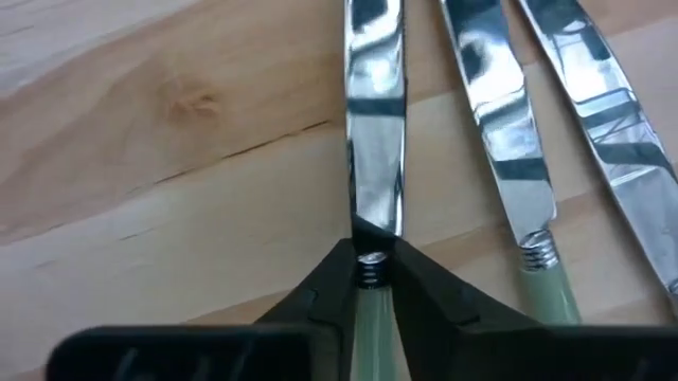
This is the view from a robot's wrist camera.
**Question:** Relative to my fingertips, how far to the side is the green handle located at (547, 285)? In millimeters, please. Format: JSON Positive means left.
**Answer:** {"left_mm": -54}

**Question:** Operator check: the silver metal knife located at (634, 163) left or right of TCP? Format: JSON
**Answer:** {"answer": "right"}

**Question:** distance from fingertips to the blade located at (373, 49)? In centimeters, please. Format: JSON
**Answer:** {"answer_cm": 6.0}

